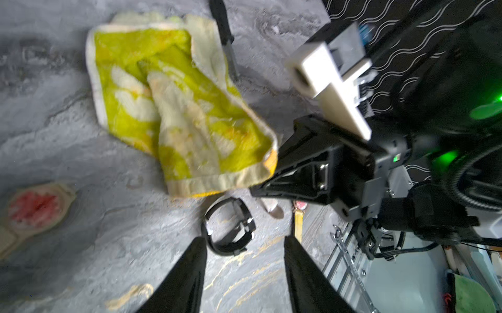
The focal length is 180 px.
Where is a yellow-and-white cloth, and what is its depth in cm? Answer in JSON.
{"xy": [170, 103], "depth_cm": 18.4}
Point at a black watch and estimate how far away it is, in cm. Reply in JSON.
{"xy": [230, 249], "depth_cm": 19.3}
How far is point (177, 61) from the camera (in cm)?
21.4
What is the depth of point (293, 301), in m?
0.084
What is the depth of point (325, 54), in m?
0.120
